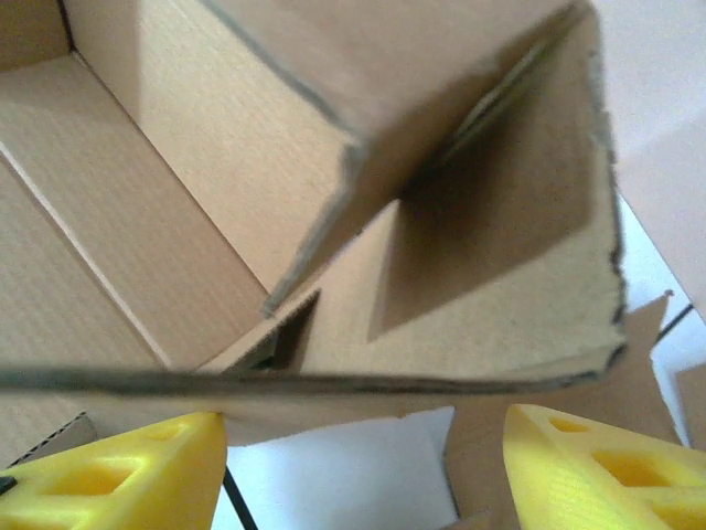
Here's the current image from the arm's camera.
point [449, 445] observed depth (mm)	191
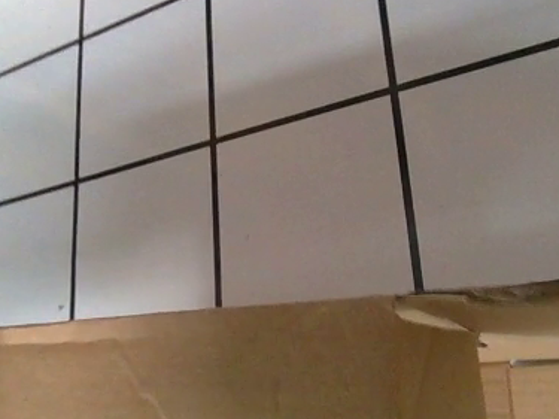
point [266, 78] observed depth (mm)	314
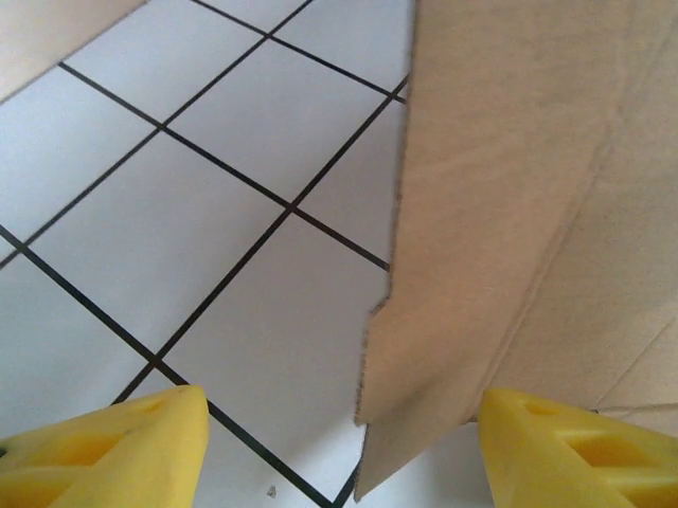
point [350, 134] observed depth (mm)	245
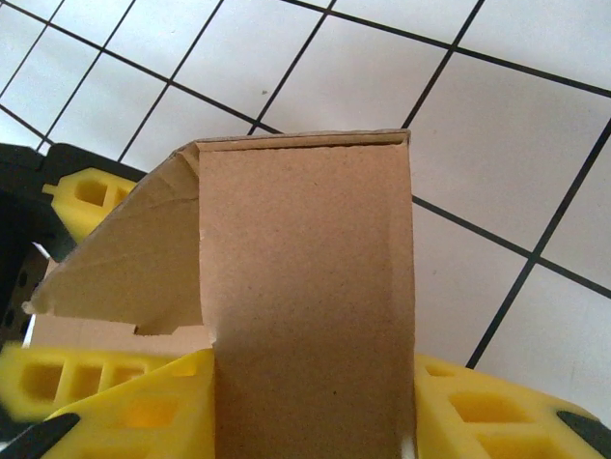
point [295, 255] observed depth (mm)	85
